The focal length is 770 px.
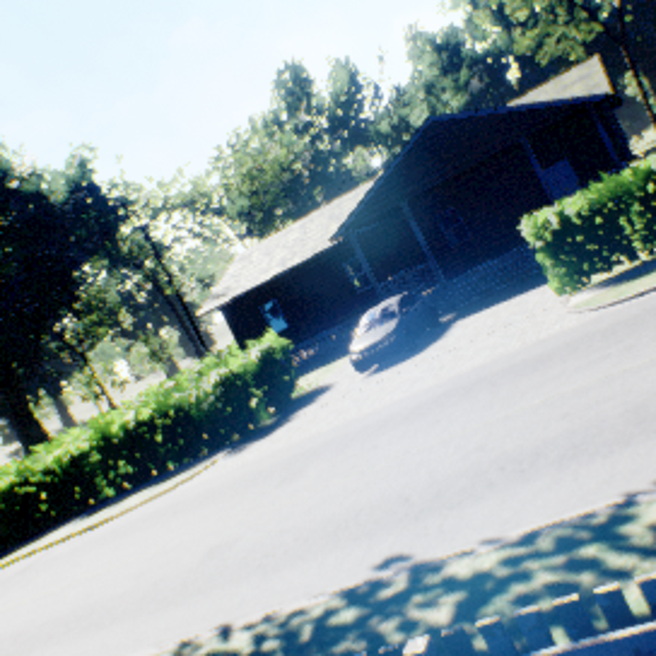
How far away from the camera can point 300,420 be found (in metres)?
21.2

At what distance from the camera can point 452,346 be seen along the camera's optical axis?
2082 centimetres

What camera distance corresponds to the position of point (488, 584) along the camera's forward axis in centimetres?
670

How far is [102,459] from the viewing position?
2553 centimetres

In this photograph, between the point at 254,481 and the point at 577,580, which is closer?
the point at 577,580

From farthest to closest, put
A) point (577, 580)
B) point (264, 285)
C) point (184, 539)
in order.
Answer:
1. point (264, 285)
2. point (184, 539)
3. point (577, 580)

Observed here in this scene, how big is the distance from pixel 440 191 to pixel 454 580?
90.2 ft

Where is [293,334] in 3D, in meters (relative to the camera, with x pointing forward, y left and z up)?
(37.61, 1.57, -0.22)

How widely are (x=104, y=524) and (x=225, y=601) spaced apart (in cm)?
1223

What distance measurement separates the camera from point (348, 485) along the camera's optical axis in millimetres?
12493

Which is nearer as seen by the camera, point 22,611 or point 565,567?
point 565,567

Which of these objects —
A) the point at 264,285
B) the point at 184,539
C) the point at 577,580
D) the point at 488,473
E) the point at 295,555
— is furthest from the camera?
the point at 264,285

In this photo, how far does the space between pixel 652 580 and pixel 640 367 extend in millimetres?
7919

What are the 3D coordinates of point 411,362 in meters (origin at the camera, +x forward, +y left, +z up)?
(21.59, -2.40, -0.94)

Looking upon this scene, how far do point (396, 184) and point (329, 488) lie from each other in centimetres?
1778

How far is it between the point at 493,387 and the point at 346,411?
574cm

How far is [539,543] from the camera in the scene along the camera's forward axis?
694 centimetres

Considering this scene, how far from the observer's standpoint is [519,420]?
1111cm

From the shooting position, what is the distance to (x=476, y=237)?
108ft

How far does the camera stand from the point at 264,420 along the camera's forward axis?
2542 centimetres

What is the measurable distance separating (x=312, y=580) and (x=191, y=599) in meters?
2.51

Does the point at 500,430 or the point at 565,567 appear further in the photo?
the point at 500,430

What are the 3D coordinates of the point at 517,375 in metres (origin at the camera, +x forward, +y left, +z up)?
(13.82, -3.46, -0.83)
